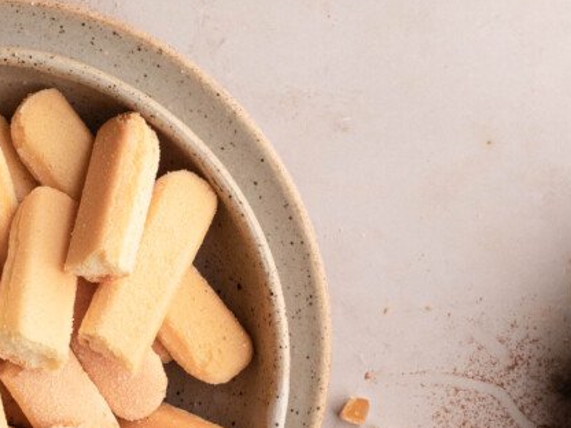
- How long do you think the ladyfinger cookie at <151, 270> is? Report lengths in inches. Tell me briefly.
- The estimated length of the ladyfinger cookie at <151, 270> is 2.3 in.
